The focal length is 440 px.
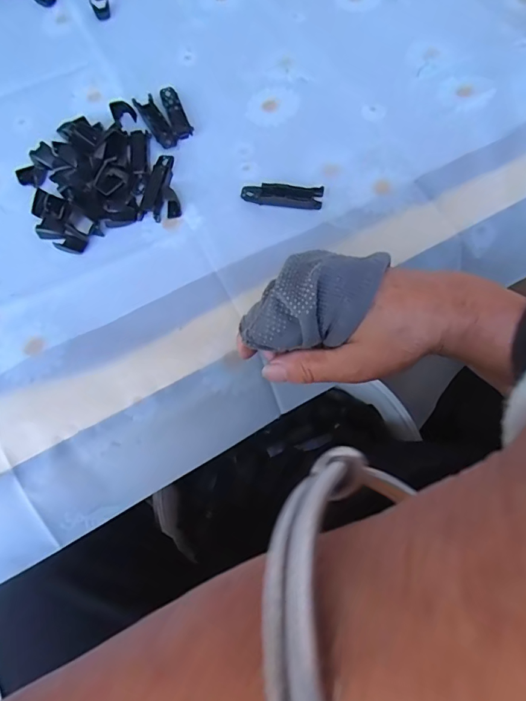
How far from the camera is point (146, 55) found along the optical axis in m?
0.430

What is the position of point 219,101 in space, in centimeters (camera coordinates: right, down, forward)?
(-4.0, -23.0, 40.9)

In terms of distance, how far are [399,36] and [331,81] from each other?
0.302 feet

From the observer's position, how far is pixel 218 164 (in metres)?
0.378

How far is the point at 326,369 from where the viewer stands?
25.7 centimetres

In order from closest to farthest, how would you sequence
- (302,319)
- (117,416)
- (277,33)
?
(302,319)
(117,416)
(277,33)

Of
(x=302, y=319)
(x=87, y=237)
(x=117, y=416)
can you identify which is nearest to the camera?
(x=302, y=319)

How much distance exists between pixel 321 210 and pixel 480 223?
123 mm

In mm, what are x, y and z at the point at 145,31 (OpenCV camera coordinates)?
(-119, -323, 447)

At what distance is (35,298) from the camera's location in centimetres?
33.2

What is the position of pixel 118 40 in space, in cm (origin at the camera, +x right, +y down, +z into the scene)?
(-14.4, -30.9, 44.2)

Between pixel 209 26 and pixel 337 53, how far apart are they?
138 millimetres

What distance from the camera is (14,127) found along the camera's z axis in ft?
1.325

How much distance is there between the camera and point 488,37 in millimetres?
413

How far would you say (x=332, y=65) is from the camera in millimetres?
406

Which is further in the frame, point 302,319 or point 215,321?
point 215,321

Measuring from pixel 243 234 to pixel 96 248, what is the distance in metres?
0.115

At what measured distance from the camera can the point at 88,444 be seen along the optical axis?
29.8 cm

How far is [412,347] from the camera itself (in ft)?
0.814

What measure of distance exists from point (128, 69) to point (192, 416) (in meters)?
0.342

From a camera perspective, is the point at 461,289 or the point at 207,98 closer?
the point at 461,289

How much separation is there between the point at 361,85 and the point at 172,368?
30.6 centimetres
